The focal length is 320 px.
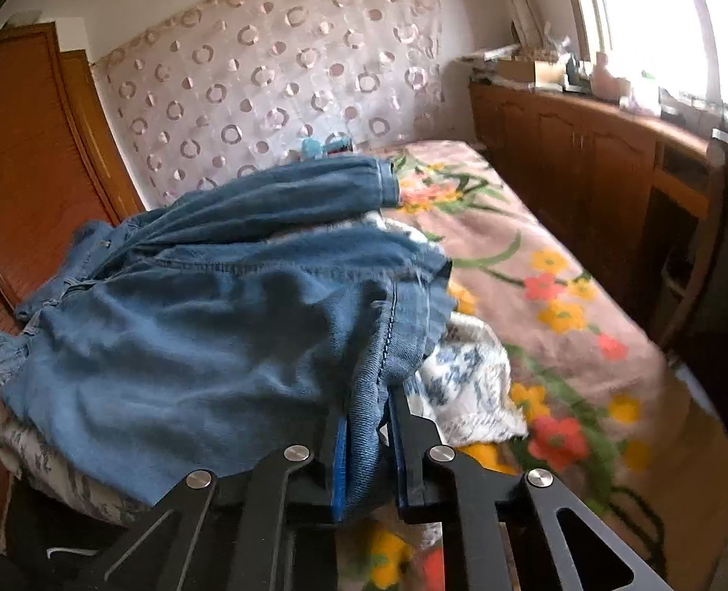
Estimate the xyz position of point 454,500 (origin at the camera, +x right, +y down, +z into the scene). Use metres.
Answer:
(0.020, 0.045, 0.059)

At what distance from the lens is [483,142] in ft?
5.551

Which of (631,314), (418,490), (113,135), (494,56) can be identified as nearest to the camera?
(418,490)

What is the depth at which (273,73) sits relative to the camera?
1.542 metres

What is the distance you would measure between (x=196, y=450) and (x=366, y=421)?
0.087 metres

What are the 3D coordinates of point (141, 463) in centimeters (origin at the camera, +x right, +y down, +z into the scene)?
(-11.0, 8.0, 11.5)

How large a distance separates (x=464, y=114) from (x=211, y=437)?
2078 mm

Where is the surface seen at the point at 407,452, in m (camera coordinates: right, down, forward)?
(0.011, 0.041, 0.077)

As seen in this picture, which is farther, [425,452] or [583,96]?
[583,96]

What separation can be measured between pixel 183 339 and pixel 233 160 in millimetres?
2027

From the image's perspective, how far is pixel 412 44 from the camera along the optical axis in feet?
4.735

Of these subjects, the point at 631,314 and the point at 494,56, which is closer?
the point at 631,314

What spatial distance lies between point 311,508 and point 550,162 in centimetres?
144.1

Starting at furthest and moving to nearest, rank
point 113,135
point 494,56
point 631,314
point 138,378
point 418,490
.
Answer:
point 113,135, point 494,56, point 631,314, point 138,378, point 418,490

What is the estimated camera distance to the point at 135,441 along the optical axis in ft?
0.400

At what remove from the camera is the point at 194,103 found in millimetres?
1577

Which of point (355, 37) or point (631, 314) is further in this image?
point (355, 37)

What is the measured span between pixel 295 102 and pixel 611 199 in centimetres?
171.6

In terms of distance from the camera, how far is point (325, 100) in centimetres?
168.5

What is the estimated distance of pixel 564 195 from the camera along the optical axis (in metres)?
1.078

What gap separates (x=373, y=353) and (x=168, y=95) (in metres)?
2.294

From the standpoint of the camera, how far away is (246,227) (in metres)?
0.269

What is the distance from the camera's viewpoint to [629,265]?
2.583ft
